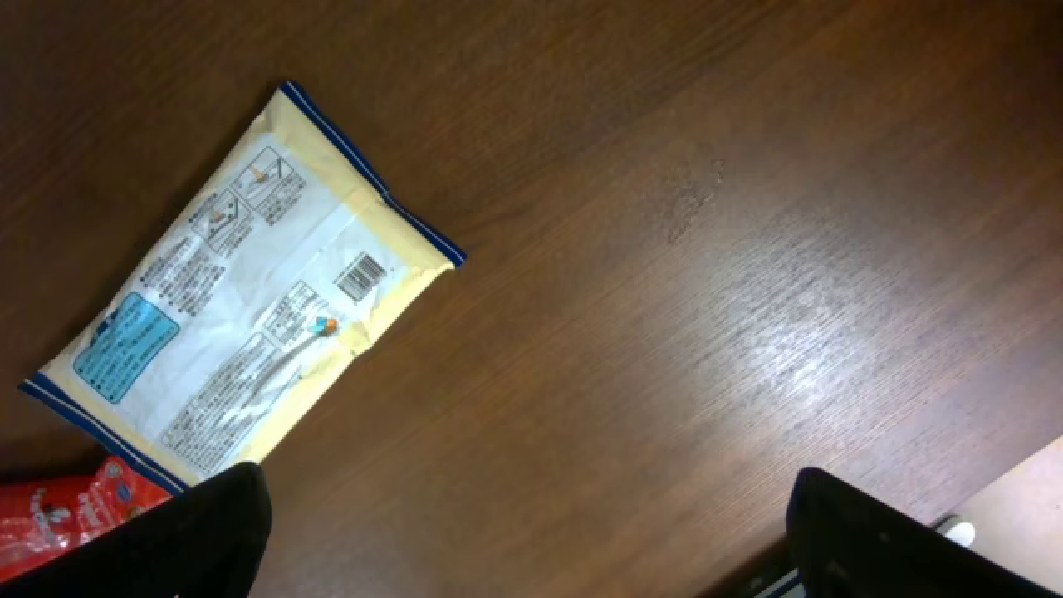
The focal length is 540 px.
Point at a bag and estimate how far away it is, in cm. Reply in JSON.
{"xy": [293, 259], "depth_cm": 29.8}
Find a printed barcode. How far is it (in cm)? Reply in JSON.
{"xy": [362, 276], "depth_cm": 30.2}
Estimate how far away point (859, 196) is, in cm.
34.8
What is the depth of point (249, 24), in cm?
29.9
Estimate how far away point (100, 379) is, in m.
0.299
